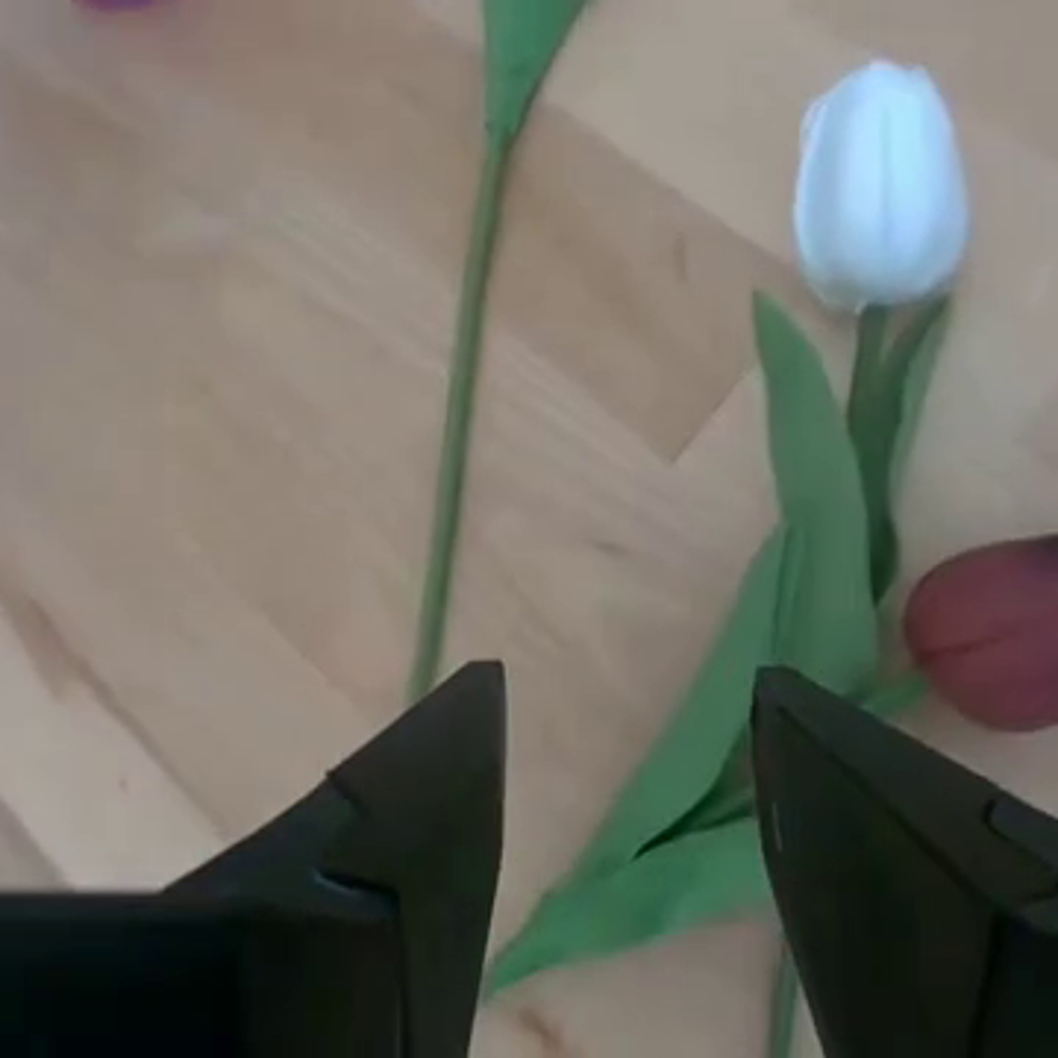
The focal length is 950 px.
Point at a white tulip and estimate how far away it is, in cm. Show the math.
Position in the image: (883, 216)
Endpoints: (863, 70), (892, 303)
Size in pixels = √((892 - 863)² + (303 - 70)²) = 235 px
Physical size ≈ 4.4 cm
Distance = focal length × physical size / size in pixels = 950 × 4.4 / 235 = 17.8 cm
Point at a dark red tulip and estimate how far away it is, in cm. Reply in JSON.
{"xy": [1053, 618], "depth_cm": 15.7}
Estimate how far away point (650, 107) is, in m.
0.22
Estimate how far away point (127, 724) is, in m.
0.25
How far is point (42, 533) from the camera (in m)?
0.26
